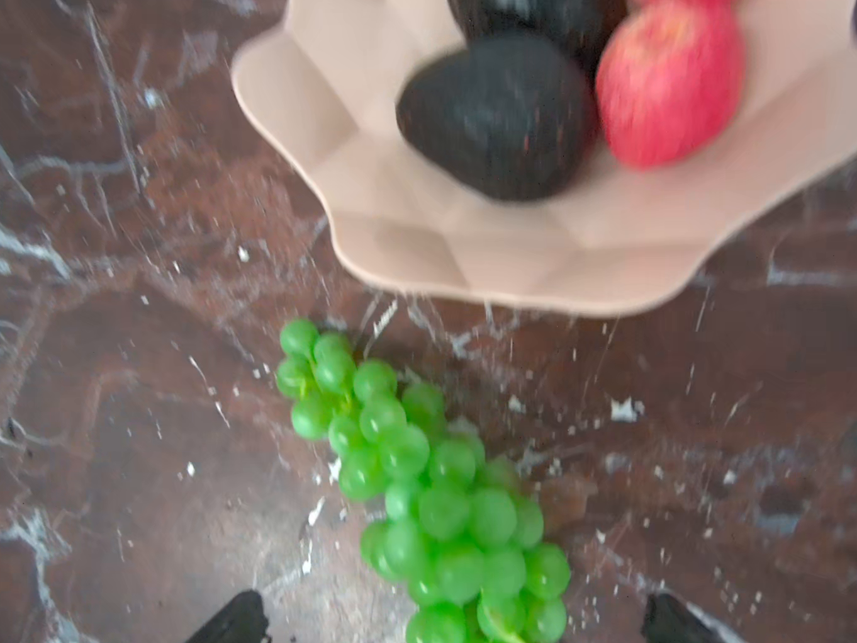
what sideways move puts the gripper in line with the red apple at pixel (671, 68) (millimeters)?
83 millimeters to the right

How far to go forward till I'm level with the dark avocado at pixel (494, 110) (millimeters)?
135 millimeters

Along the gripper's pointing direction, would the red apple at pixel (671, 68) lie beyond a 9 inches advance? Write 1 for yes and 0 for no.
0

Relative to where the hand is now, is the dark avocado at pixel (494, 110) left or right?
Right

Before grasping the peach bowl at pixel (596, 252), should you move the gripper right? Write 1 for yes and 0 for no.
1

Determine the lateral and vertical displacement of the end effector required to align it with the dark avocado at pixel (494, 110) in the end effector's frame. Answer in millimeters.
16 millimeters to the right, 98 millimeters up

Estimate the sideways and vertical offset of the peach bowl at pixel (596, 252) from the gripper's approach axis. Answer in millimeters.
60 millimeters to the right, 48 millimeters up

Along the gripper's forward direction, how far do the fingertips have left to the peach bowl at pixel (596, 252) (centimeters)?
12.0 centimeters

